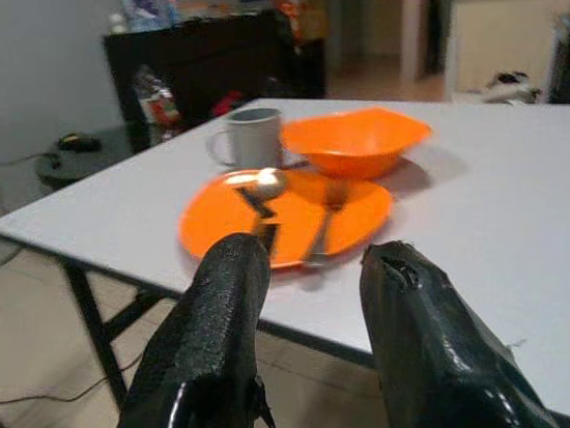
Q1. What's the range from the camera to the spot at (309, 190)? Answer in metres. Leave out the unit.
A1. 0.528

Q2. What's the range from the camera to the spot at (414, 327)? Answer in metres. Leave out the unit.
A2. 0.068

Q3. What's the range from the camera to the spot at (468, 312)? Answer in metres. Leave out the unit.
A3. 0.067

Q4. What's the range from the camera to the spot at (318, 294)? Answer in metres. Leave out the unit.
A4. 0.367

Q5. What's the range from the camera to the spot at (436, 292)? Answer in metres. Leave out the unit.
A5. 0.070

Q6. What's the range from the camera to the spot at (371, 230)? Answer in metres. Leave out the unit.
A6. 0.421

